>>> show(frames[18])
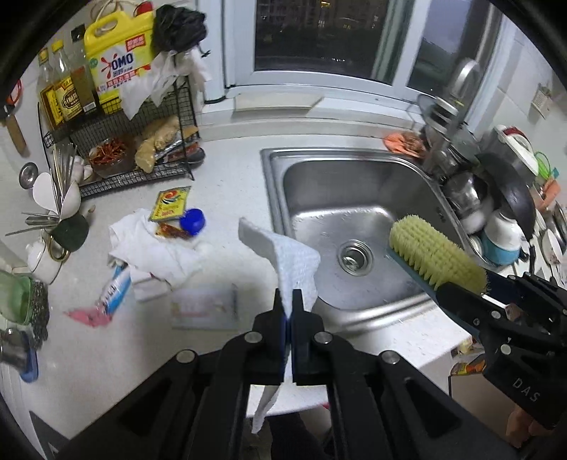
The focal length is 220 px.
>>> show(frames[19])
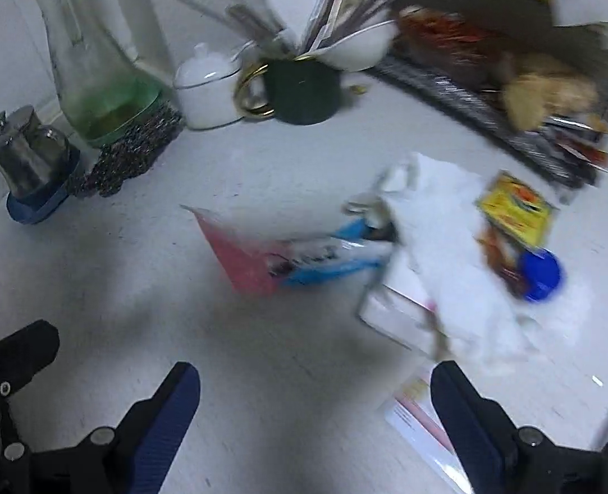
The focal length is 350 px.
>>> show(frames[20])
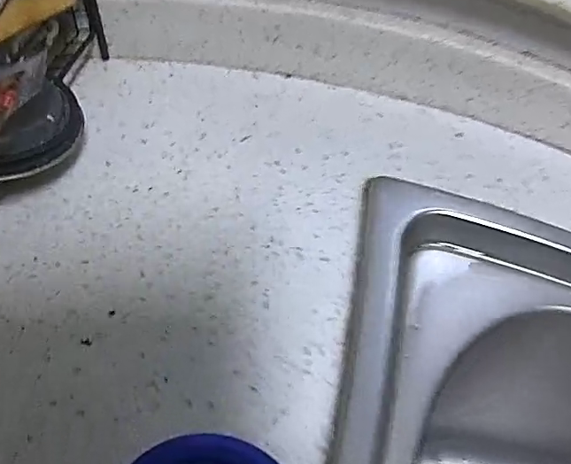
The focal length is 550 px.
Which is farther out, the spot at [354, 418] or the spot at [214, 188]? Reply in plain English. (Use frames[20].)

The spot at [214, 188] is further away.

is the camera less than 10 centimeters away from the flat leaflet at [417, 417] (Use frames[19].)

No.

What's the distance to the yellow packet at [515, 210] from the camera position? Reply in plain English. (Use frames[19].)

The yellow packet at [515, 210] sits about 26 centimeters away.

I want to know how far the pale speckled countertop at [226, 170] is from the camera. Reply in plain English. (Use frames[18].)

Roughly 41 centimeters from the viewpoint.

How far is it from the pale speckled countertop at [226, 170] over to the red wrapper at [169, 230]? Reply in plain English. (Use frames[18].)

Just about 17 centimeters.

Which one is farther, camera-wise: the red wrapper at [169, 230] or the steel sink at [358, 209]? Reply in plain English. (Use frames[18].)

My answer is the steel sink.

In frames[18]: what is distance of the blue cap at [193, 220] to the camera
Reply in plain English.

The depth is 32 centimeters.

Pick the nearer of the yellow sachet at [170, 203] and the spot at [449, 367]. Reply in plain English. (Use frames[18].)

That would be the yellow sachet at [170, 203].

